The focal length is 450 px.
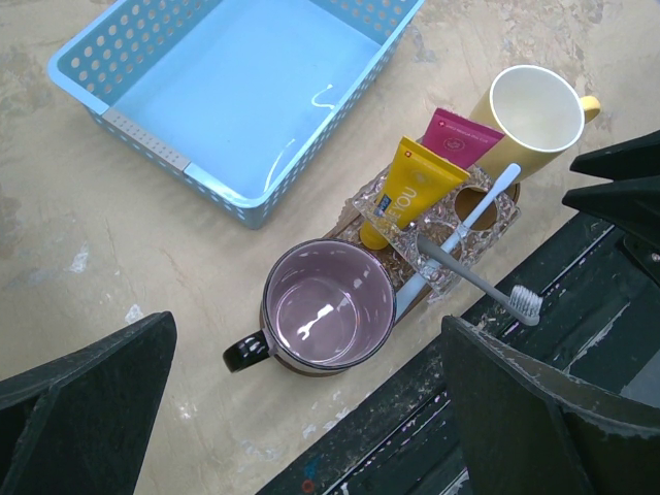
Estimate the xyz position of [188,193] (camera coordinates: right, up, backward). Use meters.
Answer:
(-0.135, 0.052, -0.424)

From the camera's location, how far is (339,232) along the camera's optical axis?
40.1 cm

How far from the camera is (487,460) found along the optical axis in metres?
0.105

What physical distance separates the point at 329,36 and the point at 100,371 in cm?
48.7

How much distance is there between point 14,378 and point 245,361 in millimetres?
205

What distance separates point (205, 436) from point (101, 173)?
258mm

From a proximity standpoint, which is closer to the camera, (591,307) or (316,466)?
(316,466)

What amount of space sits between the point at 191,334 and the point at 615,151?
34.0 cm

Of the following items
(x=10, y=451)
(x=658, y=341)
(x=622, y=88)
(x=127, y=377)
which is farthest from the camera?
(x=622, y=88)

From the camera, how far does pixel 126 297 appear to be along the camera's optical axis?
1.269ft

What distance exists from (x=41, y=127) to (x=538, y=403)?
48.6 centimetres

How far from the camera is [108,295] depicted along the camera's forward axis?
38.5 centimetres

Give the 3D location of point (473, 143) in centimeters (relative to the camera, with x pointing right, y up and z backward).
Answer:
(9.4, 6.7, -28.9)

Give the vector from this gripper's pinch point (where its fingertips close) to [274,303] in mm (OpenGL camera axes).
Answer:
(-32, -16, -174)

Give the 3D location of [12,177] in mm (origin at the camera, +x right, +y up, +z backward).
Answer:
(-291, 64, -403)

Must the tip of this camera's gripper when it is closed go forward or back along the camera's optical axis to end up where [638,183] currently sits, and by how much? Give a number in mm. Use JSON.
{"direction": "forward", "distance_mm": 87}

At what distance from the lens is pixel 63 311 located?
1.232ft

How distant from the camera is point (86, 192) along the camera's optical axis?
41.0 cm

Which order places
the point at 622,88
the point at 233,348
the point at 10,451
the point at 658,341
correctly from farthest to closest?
the point at 622,88
the point at 658,341
the point at 233,348
the point at 10,451

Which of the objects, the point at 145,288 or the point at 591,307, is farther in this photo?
the point at 591,307

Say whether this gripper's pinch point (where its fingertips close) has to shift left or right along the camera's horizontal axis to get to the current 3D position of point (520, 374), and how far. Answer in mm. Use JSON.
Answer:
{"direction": "right", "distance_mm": 47}

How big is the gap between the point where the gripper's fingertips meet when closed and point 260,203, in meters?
0.208

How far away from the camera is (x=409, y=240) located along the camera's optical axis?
1.069 feet

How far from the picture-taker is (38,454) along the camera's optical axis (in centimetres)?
7.7

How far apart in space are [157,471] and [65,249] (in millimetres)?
206

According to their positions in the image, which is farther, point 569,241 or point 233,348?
point 569,241

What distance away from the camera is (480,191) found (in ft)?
1.148
